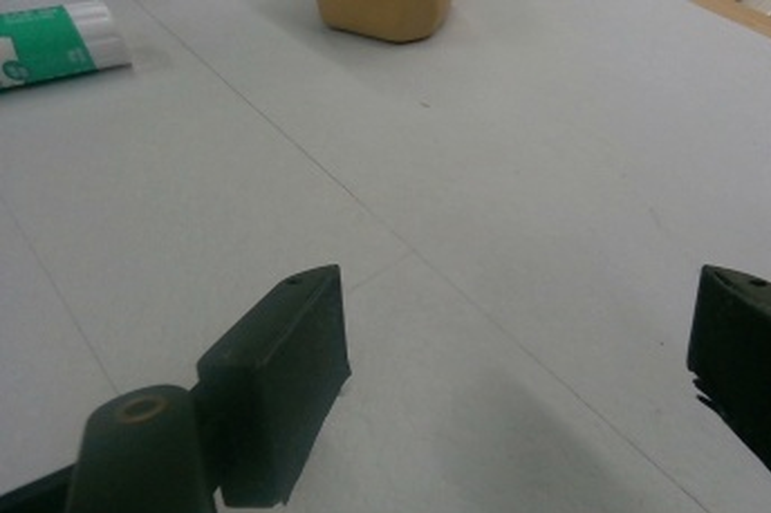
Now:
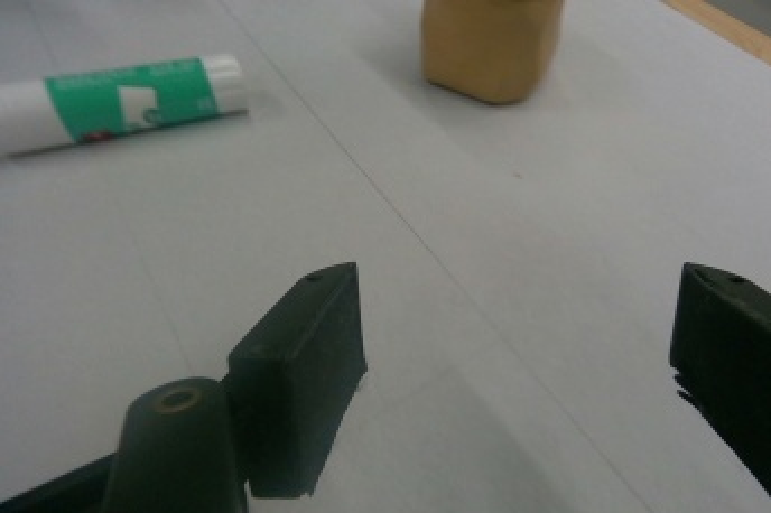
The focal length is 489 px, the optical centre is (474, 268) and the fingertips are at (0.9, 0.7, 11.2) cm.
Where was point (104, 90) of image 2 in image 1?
out of view
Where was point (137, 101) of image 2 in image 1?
out of view
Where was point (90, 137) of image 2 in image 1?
out of view
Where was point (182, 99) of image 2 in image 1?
[49, 51]
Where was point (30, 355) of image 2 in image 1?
out of view
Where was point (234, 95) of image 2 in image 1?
[109, 44]
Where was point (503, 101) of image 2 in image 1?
[407, 40]
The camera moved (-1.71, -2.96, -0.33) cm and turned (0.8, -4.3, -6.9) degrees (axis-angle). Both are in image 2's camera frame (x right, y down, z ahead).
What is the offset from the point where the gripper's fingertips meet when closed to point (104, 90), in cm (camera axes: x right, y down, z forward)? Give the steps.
Same point in image 1: out of view, so can't triangulate
Estimated depth ~ 19.5 cm
Right of the camera ~ -14.9 cm
Down from the camera ~ -7.2 cm
From the fingertips = (right, down, depth) - fingertips = (-14.9, -7.2, 19.5) - (0.9, 0.7, 11.2) = (-15.8, -7.9, 8.3) cm
Between the fingers? no
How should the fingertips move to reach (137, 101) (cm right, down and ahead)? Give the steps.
Same point in image 1: out of view, so can't triangulate
Estimated depth ~ 20.0 cm
Right of the camera = (x - centre x) * depth / focal length = (137 - 474) * 20.0 / 489 = -13.8 cm
Down from the camera = (y - centre y) * depth / focal length = (101 - 268) * 20.0 / 489 = -6.8 cm
From the fingertips = (right, down, depth) - fingertips = (-13.8, -6.8, 20.0) - (0.9, 0.7, 11.2) = (-14.7, -7.5, 8.8) cm
Between the fingers? no
